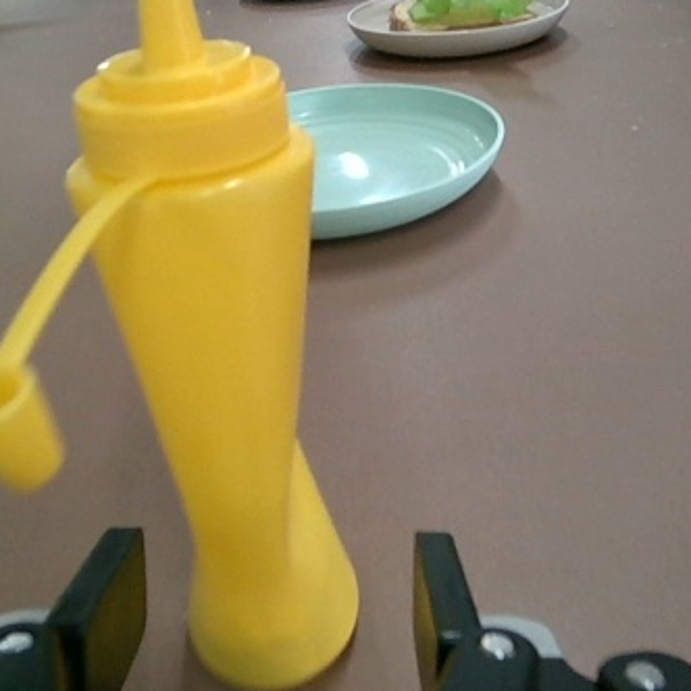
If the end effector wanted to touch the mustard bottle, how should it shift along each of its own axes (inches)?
Move the gripper 0.5 inches left, 3.1 inches up and 0.9 inches back.
